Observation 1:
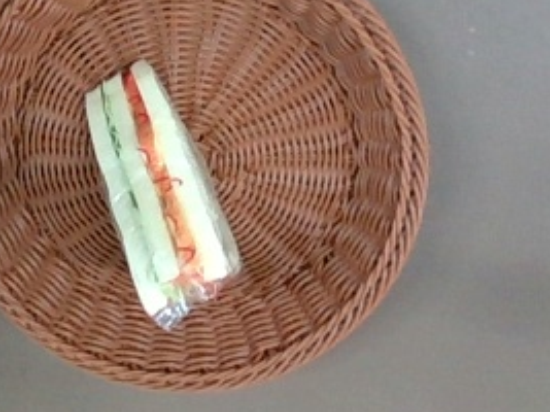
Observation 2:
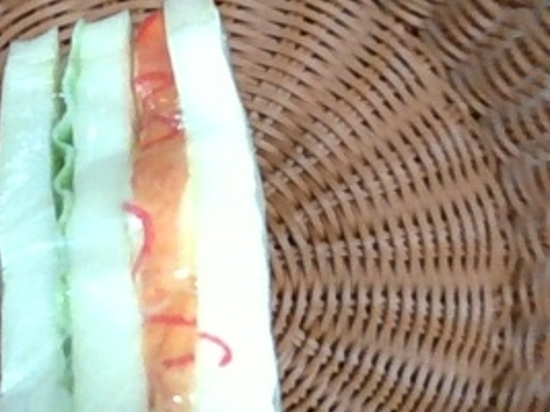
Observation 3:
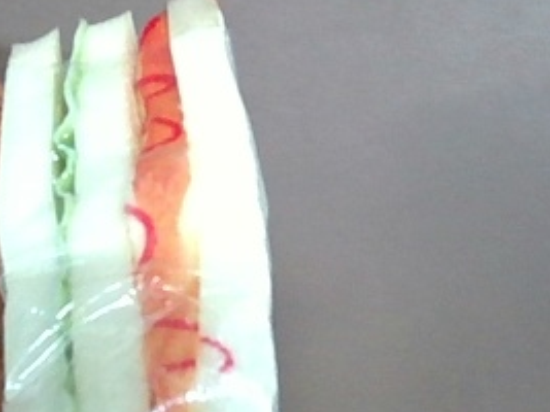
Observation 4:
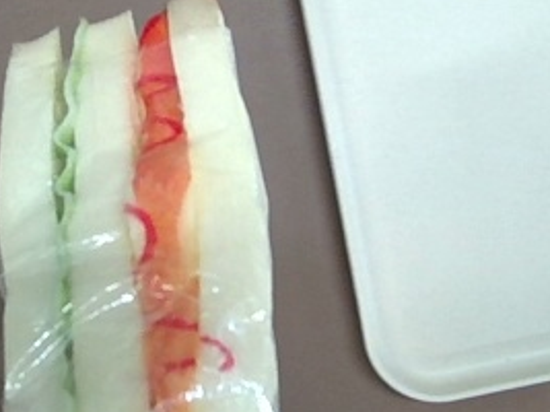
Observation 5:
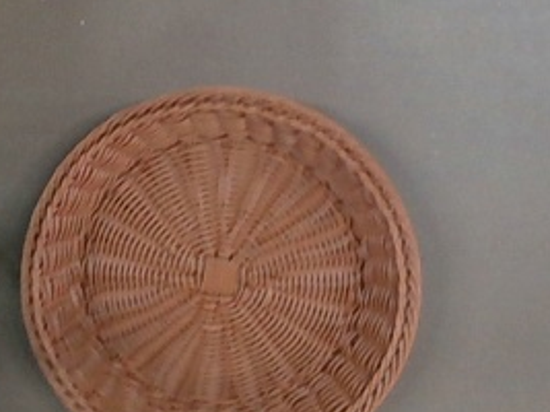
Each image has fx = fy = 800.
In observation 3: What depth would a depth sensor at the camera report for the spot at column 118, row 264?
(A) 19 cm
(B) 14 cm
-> (B) 14 cm
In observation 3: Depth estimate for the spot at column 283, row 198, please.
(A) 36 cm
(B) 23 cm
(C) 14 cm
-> (A) 36 cm
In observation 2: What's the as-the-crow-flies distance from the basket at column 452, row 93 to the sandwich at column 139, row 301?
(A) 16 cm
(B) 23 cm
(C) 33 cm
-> (A) 16 cm
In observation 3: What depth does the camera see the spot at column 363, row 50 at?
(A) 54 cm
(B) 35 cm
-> (B) 35 cm
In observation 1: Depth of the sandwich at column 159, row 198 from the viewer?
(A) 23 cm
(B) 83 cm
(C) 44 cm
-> (C) 44 cm
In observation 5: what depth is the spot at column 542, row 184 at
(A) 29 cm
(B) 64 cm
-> (B) 64 cm
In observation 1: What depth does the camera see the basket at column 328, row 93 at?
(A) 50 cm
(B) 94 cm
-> (A) 50 cm
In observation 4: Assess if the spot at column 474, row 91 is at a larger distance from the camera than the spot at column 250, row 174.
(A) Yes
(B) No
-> (A) Yes
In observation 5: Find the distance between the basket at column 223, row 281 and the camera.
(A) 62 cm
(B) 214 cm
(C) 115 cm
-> (A) 62 cm
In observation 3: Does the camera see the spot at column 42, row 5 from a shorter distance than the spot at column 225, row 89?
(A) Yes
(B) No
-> (B) No
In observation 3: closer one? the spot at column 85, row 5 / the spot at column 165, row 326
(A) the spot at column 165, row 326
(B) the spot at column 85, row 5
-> (A) the spot at column 165, row 326
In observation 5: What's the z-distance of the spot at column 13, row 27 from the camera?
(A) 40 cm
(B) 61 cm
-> (B) 61 cm
